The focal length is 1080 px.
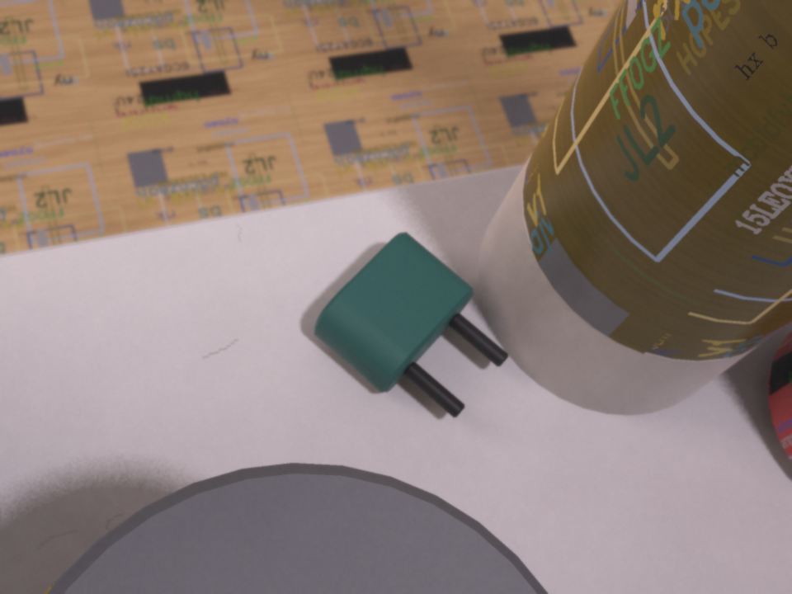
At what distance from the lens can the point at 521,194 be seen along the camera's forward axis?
0.874 ft

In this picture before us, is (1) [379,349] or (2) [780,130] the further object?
(1) [379,349]

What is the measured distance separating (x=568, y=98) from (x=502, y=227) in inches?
1.92

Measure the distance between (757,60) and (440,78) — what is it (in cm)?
99.1

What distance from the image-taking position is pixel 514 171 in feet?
1.044

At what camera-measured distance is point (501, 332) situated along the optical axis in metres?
0.291

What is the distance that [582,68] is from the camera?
23.8 cm

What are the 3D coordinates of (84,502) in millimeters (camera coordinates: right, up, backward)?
(-73, -48, -254)

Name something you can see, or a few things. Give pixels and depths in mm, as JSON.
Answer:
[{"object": "plug", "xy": [401, 318], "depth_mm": 269}]

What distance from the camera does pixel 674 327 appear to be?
0.789 ft

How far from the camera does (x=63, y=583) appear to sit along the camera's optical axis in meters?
0.130

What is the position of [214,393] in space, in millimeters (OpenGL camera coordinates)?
(-46, -24, -271)

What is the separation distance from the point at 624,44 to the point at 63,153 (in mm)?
890

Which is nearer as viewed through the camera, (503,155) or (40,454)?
(40,454)

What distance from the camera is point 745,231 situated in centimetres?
20.4

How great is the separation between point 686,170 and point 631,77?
0.069 feet

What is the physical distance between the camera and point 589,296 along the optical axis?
9.76 inches

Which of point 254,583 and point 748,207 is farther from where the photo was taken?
point 748,207
